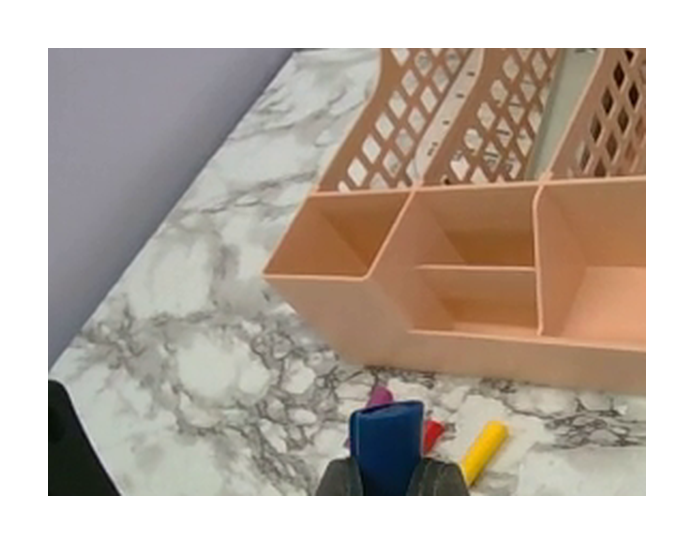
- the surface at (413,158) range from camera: 59 cm
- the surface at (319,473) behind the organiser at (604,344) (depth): 11 cm
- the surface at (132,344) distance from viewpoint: 70 cm
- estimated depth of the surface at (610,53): 46 cm
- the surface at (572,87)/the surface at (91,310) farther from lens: The surface at (91,310)
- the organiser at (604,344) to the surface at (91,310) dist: 55 cm
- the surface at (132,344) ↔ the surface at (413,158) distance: 28 cm
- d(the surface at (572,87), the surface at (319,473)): 27 cm
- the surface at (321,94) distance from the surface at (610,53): 38 cm
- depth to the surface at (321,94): 80 cm
